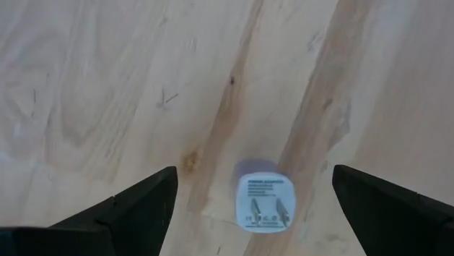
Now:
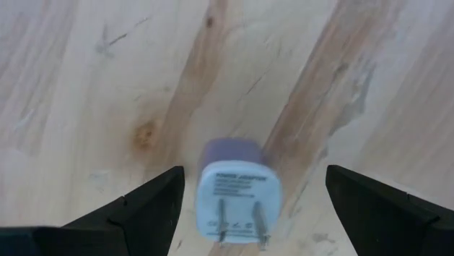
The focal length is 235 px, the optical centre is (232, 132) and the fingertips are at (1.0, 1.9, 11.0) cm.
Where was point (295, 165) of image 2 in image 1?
[303, 177]
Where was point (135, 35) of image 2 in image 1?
[182, 94]
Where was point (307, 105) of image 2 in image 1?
[307, 130]
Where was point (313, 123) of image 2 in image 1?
[313, 143]
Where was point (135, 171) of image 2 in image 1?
[184, 190]
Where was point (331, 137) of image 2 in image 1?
[329, 152]
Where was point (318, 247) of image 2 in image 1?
[332, 245]
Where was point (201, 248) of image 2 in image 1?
[238, 249]
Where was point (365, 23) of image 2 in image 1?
[339, 70]
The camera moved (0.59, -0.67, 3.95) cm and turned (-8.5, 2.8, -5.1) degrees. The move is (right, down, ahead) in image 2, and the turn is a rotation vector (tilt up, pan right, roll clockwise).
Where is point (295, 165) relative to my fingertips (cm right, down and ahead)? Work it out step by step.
Match in image 1: (303, 177)
Lens distortion: small
Without the rotation = (303, 177) rotated by (8.5, -2.8, 5.1) degrees = (287, 147)
Parallax in y = 147 - 165 = -18 px
Pixels from centre = 147 - 132 = 15 px
Depth = (focal length * move down - pixels from centre * move ahead) / parallax = (235 * (-0.67) - 15 * 3.95) / (-18) = (-157.45 - 59.25) / (-18) = -216.7 / (-18) = 12.0 cm
Right of the camera = (x - centre x) * depth / focal length = (295 - 232) * 12.0 / 235 = 3.2 cm
Down from the camera = (y - centre y) * depth / focal length = (165 - 132) * 12.0 / 235 = 1.7 cm
Offset = (right, down, depth) - fingertips = (3.2, 1.7, 12.0) - (1.0, 1.9, 11.0) = (2.2, -0.2, 1.0) cm
Would the fingertips close on that exact spot? maybe
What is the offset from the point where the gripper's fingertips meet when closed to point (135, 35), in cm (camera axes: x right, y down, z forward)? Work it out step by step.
Match in image 1: (182, 94)
Lens distortion: small
Without the rotation = (182, 94) rotated by (8.5, -2.8, 5.1) degrees = (173, 51)
Parallax in x = 173 - 135 = 38 px
Pixels from centre = 173 - 232 = -59 px
Depth = (focal length * move right - pixels from centre * move ahead) / parallax = (235 * 0.59 - (-59) * 3.95) / 38 = (138.65 - (-233.05)) / 38 = 371.7 / 38 = 9.8 cm
Right of the camera = (x - centre x) * depth / focal length = (135 - 232) * 9.8 / 235 = -4.0 cm
Down from the camera = (y - centre y) * depth / focal length = (35 - 132) * 9.8 / 235 = -4.0 cm
Offset = (right, down, depth) - fingertips = (-4.0, -4.0, 9.8) - (1.0, 1.9, 11.0) = (-5.0, -5.9, -1.2) cm
Would the fingertips close on that exact spot? no
